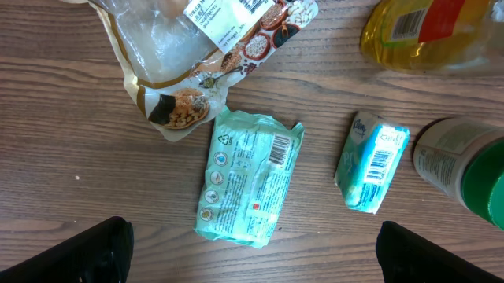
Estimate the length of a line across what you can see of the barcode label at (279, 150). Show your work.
True span ≈ 2.6 cm
Edges: (276, 165), (283, 136)
Apparent span = √((283 - 276)² + (165 - 136)²) = 30 px
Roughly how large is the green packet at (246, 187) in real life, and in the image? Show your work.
True span ≈ 12.4 cm
Edges: (235, 242), (262, 114)
Apparent span = √((262 - 235)² + (242 - 114)²) = 131 px
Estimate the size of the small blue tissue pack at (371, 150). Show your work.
True span ≈ 7.5 cm
Edges: (348, 207), (385, 120)
Apparent span = √((385 - 348)² + (207 - 120)²) = 95 px
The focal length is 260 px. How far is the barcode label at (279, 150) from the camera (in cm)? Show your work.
Distance from the camera = focal length · true span / apparent span = 260 · 2.6 / 30 = 22.5 cm
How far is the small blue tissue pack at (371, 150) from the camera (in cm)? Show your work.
Distance from the camera = focal length · true span / apparent span = 260 · 7.5 / 95 = 20.5 cm
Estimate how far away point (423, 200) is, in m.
0.262
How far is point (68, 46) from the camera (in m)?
0.211
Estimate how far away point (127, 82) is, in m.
0.186
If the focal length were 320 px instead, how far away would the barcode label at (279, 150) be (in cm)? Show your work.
Distance from the camera = focal length · true span / apparent span = 320 · 2.6 / 30 = 27.7 cm
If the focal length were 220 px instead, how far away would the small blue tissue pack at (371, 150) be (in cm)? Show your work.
Distance from the camera = focal length · true span / apparent span = 220 · 7.5 / 95 = 17.4 cm
